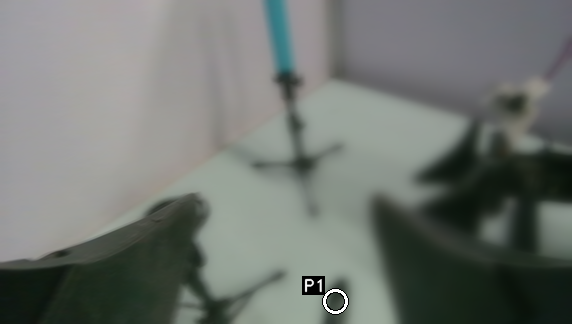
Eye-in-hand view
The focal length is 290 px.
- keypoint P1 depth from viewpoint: 22 centimetres
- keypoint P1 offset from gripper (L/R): 4 centimetres to the right
